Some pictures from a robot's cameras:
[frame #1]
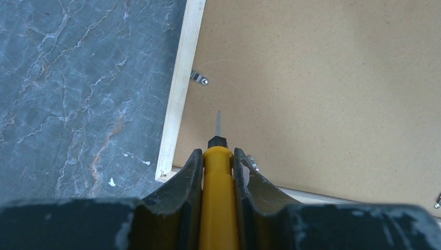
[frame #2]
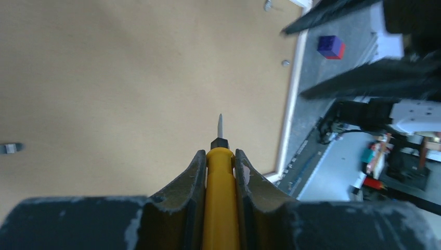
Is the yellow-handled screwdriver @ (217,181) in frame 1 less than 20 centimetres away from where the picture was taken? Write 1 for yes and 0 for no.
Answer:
1
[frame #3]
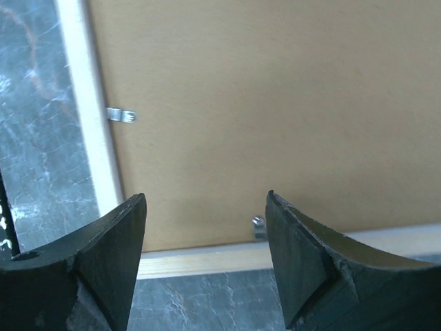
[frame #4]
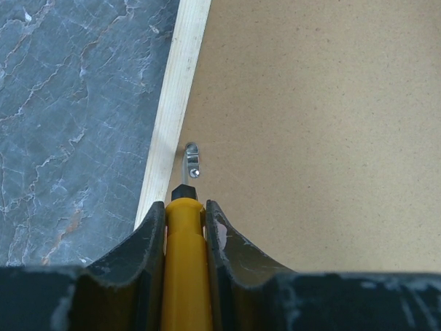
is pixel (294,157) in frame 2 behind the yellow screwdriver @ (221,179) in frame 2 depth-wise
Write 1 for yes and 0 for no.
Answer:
1
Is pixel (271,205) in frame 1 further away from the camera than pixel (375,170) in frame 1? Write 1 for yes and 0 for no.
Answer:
0
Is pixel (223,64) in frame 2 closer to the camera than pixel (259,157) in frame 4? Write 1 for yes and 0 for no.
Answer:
0
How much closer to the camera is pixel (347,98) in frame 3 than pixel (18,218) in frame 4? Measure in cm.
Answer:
3.8
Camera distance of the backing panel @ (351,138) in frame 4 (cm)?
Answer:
20.0
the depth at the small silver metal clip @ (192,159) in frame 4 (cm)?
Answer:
19.9
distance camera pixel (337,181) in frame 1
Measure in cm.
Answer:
28.1
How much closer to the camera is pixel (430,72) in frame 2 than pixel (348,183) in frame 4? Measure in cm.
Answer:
7.2
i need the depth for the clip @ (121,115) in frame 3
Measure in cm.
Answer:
19.5
